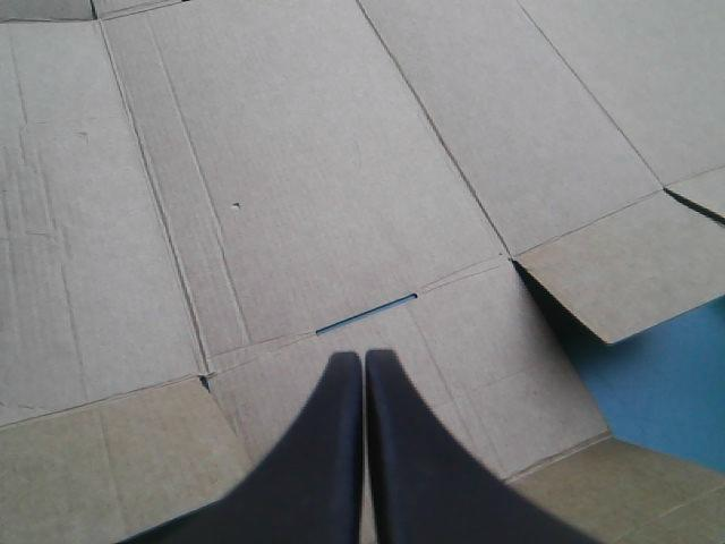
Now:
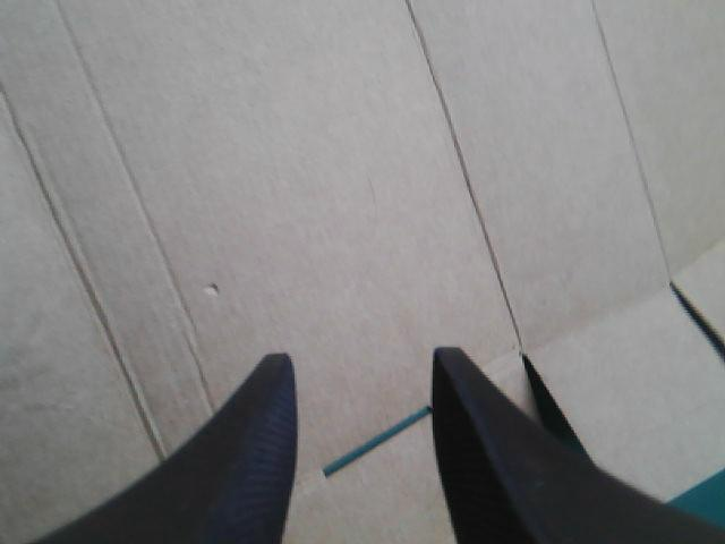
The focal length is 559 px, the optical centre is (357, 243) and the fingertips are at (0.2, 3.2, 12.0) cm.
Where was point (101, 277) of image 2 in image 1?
[167, 198]
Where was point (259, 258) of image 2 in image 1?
[270, 189]
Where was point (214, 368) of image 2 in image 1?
[232, 253]
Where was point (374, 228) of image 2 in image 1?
[359, 169]
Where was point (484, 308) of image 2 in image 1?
[465, 223]
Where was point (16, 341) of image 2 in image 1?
[109, 224]
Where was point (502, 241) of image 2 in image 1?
[476, 175]
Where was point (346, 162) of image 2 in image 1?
[336, 132]
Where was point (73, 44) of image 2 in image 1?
[160, 57]
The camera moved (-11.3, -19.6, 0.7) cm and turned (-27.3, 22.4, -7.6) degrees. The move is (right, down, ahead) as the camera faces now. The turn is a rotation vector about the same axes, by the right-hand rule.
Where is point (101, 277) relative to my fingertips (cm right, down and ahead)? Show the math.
Same point in image 1: (167, 198)
Lens distortion: small
Without the rotation = (167, 198) rotated by (27.3, -22.4, 7.6) degrees = (-186, -234)
Disparity in y = -234 - 277 = -511 px
Pixels from centre = -234 - 243 = -477 px
Depth = (focal length * move down - pixels from centre * move ahead) / disparity = (559 * (-19.6) - (-477) * 0.7) / (-511) = (-10956.4 - (-333.9)) / (-511) = -10622.5 / (-511) = 20.8 cm
Right of the camera = (x - centre x) * depth / focal length = (101 - 357) * 20.8 / 559 = -9.5 cm
Down from the camera = (y - centre y) * depth / focal length = (277 - 243) * 20.8 / 559 = 1.3 cm
Offset = (right, down, depth) - fingertips = (-9.5, 1.3, 20.8) - (0.2, 3.2, 12.0) = (-9.7, -1.9, 8.8) cm
Between the fingers? no
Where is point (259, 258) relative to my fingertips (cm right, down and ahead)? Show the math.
Same point in image 1: (270, 189)
Lens distortion: small
Without the rotation = (270, 189) rotated by (27.3, -22.4, 7.6) degrees = (-1, -196)
Disparity in y = -196 - 258 = -454 px
Pixels from centre = -196 - 243 = -439 px
Depth = (focal length * move down - pixels from centre * move ahead) / disparity = (559 * (-19.6) - (-439) * 0.7) / (-454) = (-10956.4 - (-307.3)) / (-454) = -10649.1 / (-454) = 23.5 cm
Right of the camera = (x - centre x) * depth / focal length = (259 - 357) * 23.5 / 559 = -4.1 cm
Down from the camera = (y - centre y) * depth / focal length = (258 - 243) * 23.5 / 559 = 0.6 cm
Offset = (right, down, depth) - fingertips = (-4.1, 0.6, 23.5) - (0.2, 3.2, 12.0) = (-4.3, -2.6, 11.5) cm
Between the fingers? no
